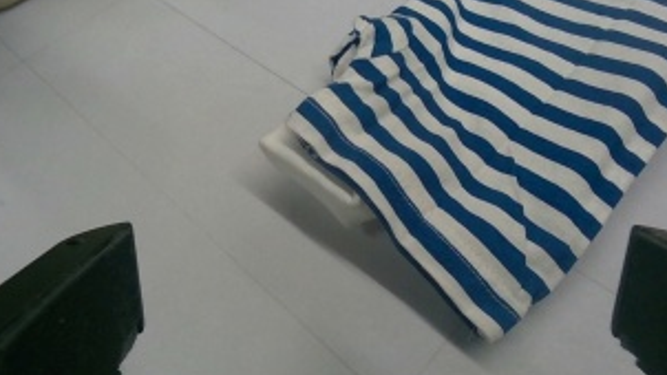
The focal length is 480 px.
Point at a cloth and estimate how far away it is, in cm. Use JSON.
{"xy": [526, 111], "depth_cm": 21.9}
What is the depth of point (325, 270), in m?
0.208
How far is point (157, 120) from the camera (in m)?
0.264
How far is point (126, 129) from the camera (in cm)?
26.3
